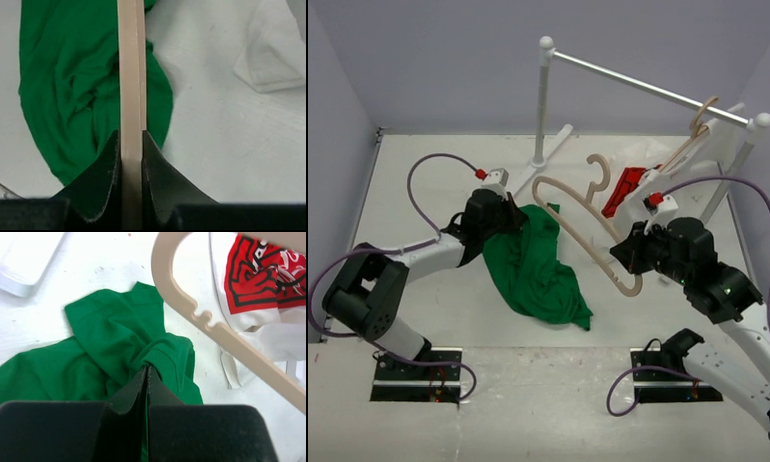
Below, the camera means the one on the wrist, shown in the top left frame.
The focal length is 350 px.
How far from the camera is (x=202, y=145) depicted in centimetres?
36.9

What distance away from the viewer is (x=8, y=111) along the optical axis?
45.0cm

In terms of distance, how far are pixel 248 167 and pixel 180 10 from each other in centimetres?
18.1

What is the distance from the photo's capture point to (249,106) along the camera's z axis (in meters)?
0.357

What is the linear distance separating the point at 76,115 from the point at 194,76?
0.441 ft

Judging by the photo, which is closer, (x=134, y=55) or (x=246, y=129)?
(x=134, y=55)

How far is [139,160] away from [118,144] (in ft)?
0.053

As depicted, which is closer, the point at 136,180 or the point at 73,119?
the point at 136,180

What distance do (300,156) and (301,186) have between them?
0.027m

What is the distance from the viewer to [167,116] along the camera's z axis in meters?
0.378

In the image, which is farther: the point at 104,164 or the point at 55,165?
the point at 55,165

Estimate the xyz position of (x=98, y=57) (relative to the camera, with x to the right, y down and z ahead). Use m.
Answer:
(-0.056, -0.058, 0.356)

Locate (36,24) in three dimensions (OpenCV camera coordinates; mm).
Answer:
(-149, -115, 436)

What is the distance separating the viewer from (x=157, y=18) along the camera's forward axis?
39.5 centimetres

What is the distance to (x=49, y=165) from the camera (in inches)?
15.36

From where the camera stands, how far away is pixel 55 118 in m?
0.389

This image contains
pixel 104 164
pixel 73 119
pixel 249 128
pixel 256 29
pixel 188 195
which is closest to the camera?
pixel 188 195

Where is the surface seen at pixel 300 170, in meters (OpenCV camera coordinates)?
(0.136, 0.051, 0.338)

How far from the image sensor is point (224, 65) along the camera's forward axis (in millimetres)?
368

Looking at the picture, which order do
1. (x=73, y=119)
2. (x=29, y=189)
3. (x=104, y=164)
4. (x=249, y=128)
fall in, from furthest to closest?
(x=29, y=189), (x=73, y=119), (x=249, y=128), (x=104, y=164)

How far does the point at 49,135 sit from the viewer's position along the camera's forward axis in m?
0.393

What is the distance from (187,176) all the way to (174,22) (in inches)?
6.55

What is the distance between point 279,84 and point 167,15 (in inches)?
5.66
